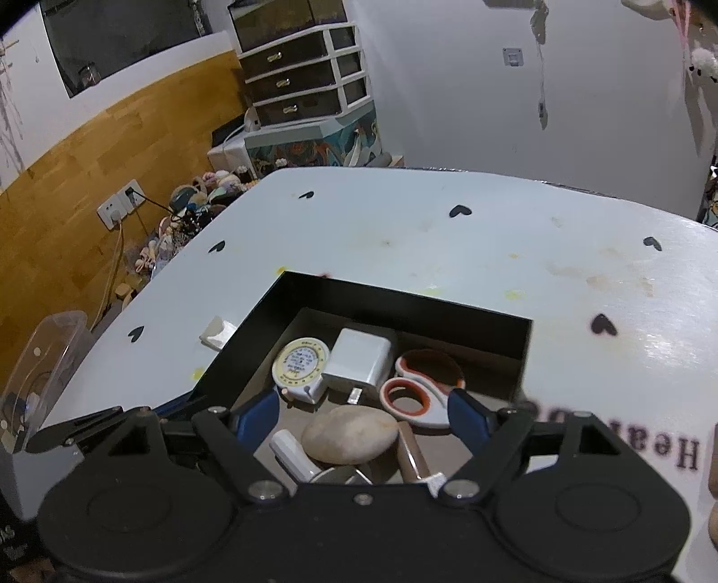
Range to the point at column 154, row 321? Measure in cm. Around 38 centimeters.
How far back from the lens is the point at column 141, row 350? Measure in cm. Around 35 centimeters.
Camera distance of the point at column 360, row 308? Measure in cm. Around 26 centimeters.
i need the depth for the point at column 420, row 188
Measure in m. Around 0.45 meters.
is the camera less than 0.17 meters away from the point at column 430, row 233 No.
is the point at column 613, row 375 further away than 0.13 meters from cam Yes.
